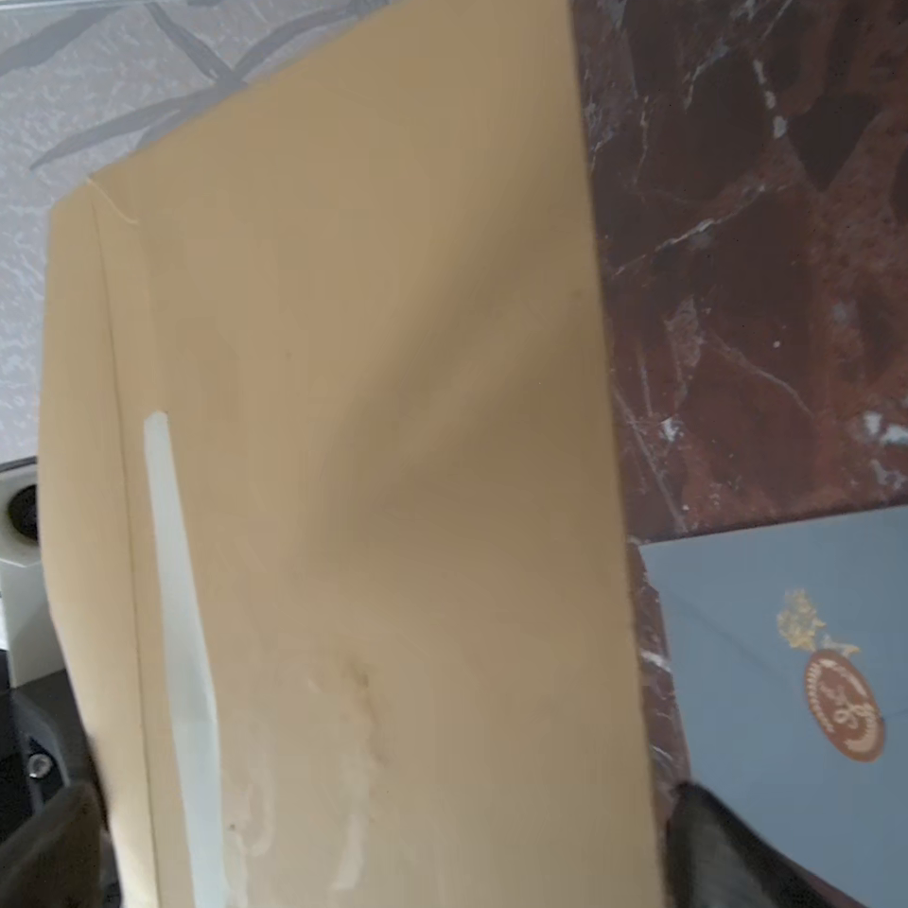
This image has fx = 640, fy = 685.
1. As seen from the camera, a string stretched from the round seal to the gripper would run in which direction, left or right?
left
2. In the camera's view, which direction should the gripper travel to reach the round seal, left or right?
right
